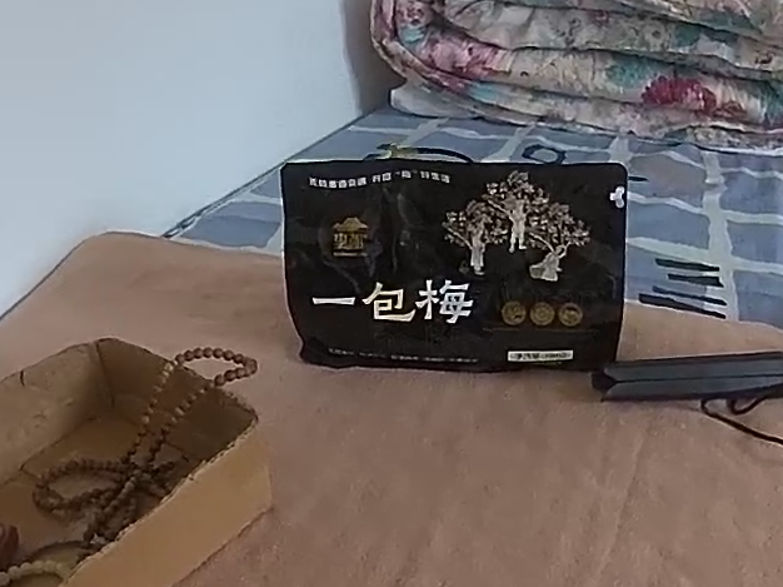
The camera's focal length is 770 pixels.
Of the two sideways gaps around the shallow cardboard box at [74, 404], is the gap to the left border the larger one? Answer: No
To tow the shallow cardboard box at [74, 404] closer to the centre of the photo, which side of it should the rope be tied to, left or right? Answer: Right
